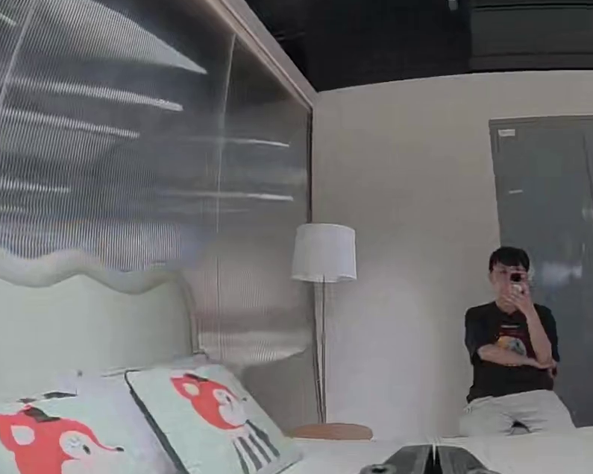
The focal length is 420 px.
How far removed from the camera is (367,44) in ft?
11.320

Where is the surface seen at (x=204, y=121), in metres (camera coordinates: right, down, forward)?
(-0.479, -0.564, 2.080)

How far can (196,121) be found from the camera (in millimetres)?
2020

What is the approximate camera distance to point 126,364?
130.0 centimetres

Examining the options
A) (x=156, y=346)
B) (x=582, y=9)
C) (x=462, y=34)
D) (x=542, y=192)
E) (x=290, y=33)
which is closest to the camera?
(x=156, y=346)

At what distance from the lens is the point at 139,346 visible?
139.1cm

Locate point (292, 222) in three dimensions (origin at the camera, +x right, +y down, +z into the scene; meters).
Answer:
(-0.028, -0.100, 2.973)

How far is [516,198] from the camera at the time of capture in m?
2.701

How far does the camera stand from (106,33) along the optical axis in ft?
4.753

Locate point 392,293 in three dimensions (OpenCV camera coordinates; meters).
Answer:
(0.667, 0.395, 2.910)

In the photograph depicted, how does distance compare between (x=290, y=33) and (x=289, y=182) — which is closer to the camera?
(x=289, y=182)

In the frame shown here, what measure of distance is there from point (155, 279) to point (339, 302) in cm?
173.5

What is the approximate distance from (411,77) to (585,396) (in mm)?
2805

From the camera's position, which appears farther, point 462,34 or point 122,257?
point 462,34

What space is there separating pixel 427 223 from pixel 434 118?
33.02 inches

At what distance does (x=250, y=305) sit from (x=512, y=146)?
2.135 metres

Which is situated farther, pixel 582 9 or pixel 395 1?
pixel 395 1

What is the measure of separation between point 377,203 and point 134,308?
2.088m

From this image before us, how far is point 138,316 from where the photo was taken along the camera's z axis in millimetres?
1432

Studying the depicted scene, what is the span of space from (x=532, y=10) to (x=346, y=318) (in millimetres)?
2480

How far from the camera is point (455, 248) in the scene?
2.793 metres

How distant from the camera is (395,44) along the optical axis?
3.336 meters

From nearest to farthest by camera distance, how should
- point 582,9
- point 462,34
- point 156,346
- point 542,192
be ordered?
point 156,346 → point 582,9 → point 542,192 → point 462,34
